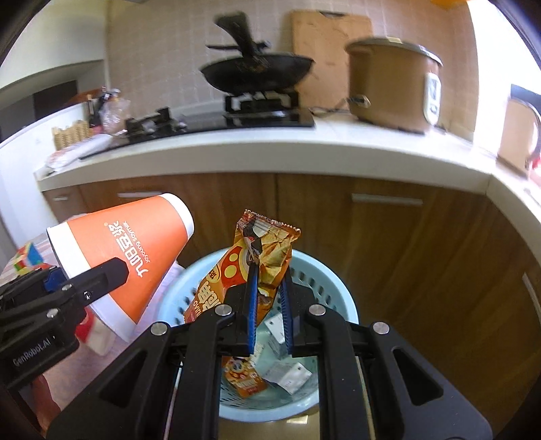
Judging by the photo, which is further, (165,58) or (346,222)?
(165,58)

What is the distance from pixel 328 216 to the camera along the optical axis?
36.9cm

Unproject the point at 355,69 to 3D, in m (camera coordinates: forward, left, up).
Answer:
(0.393, -0.218, 0.383)

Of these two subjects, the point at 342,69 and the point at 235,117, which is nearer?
the point at 235,117

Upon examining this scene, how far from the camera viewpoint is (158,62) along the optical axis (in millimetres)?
670

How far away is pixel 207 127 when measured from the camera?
389 millimetres

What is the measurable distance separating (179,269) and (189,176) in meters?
0.168

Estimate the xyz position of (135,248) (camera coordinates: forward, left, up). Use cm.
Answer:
(12.6, 9.6, -2.0)

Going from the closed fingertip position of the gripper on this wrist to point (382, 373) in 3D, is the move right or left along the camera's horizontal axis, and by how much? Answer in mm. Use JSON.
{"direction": "right", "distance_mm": 35}

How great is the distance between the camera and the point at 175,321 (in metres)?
0.264

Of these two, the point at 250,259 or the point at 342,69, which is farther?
the point at 342,69

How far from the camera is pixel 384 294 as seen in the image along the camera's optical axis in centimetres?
48.2

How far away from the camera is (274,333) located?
12.99 inches

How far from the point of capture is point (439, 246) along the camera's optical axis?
365mm

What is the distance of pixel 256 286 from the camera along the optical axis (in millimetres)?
99

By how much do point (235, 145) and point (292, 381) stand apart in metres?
0.393

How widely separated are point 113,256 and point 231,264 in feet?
0.280

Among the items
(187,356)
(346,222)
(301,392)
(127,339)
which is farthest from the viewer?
(346,222)

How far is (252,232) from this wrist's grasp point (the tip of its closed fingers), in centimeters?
3.2

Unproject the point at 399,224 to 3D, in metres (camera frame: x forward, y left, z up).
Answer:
(0.354, -0.256, -0.009)

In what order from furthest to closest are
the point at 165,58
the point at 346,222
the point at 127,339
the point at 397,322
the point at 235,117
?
the point at 165,58
the point at 397,322
the point at 235,117
the point at 346,222
the point at 127,339

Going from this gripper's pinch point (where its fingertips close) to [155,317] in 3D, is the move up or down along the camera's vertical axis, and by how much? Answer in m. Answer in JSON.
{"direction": "down", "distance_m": 0.098}

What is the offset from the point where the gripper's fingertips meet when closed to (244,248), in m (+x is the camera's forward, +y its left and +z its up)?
(0.011, 0.018, 0.018)

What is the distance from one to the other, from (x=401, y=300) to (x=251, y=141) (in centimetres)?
57.5

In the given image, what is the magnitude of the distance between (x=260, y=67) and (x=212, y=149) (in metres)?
0.230

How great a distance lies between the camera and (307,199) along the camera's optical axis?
1.167 feet
